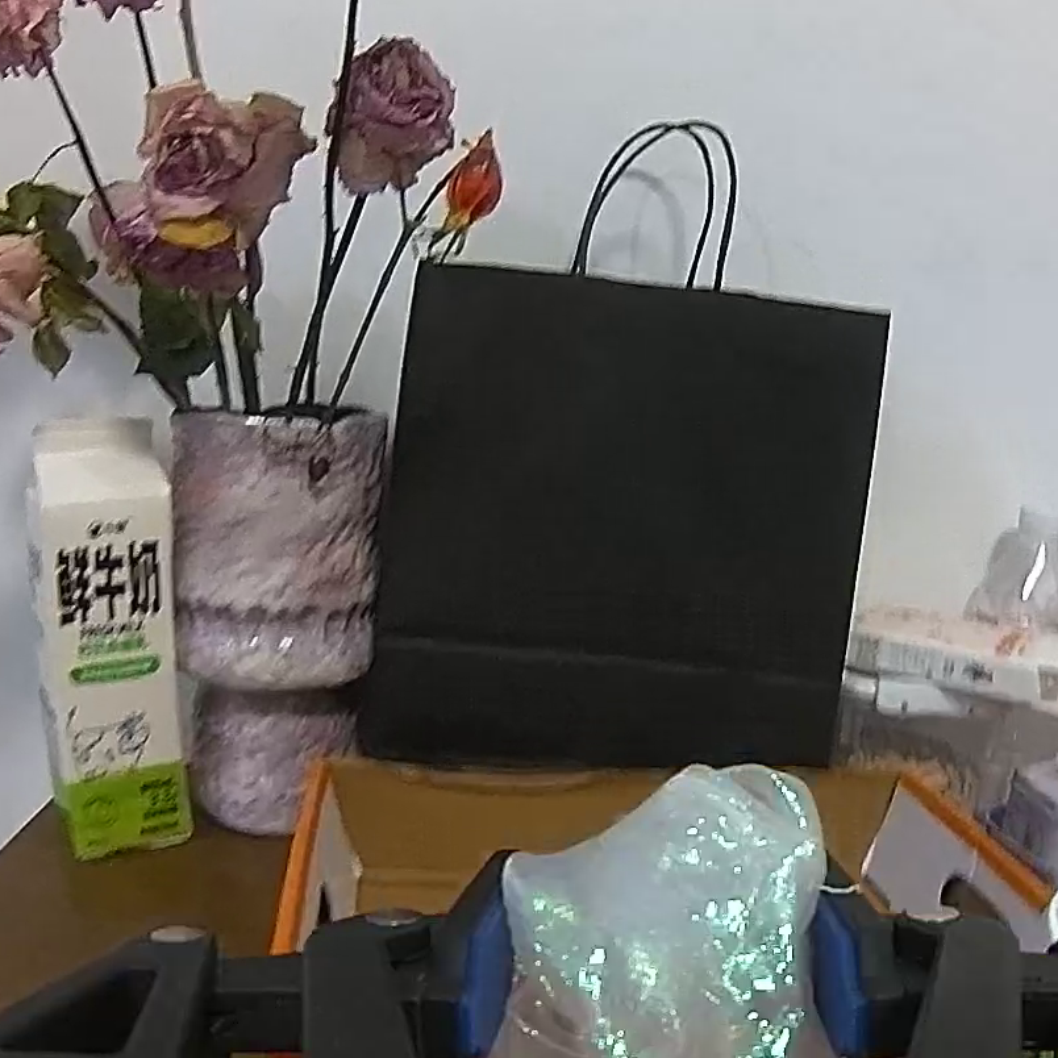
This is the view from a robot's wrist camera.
camera fixed. does the milk carton at x=103, y=500 move left or right to get centred horizontally?
right
In the photo, is the milk carton at x=103, y=500 right or left of the orange-edged cardboard box at x=380, y=833?
left
From the milk carton at x=103, y=500, is the iridescent plastic bag at x=658, y=1017 down or up in the frame?
down
Which direction, right or left, gets the milk carton at x=103, y=500 over to the black paper bag at x=629, y=477?
right
If the robot picked up the milk carton at x=103, y=500, which way would it have to carry it in the image to reach the orange-edged cardboard box at x=380, y=833, down or up?
down
Which side is the orange-edged cardboard box at x=380, y=833 on compared to the iridescent plastic bag at x=658, y=1017 in the image, right or left?
left
Hey, can you tell me if the black paper bag at x=629, y=477 is wider than 39 cm? Return a boolean.
false
